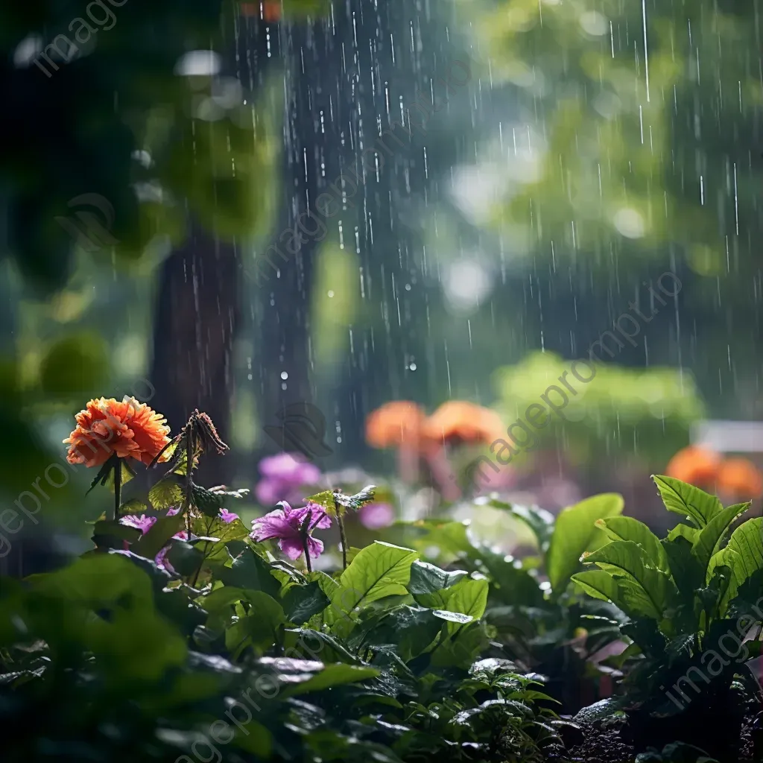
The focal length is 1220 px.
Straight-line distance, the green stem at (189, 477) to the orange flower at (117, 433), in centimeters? 6.1 centimeters
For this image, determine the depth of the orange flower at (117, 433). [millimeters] 871 millimeters
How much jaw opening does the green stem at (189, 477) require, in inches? 0.2 inches
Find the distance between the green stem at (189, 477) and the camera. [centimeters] 88.3 centimeters
